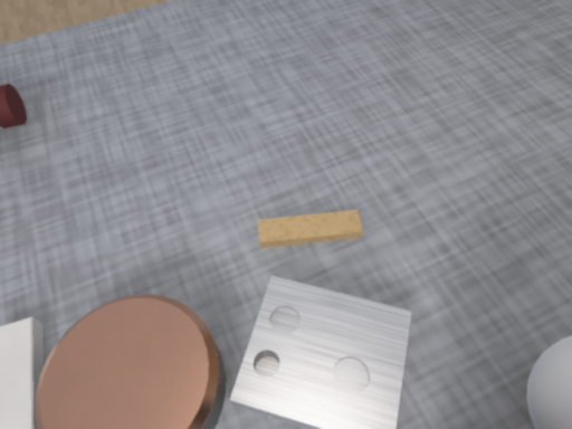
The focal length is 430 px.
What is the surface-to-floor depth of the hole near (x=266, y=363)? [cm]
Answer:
1.3
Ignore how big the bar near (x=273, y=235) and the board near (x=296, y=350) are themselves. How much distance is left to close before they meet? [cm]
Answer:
2.7
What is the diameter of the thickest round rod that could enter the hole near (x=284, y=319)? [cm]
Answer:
1.6
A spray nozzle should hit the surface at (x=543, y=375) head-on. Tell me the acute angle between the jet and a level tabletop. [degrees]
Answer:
11
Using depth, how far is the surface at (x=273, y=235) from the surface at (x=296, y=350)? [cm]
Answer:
7.7
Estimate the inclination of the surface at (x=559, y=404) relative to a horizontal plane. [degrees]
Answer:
65
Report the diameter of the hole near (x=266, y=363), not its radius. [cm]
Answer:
1.4
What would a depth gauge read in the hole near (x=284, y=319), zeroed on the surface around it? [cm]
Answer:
0.5
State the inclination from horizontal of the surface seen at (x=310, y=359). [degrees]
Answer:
0
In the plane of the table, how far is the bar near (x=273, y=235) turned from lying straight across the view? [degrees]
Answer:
6
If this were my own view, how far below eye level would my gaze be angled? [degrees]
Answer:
57
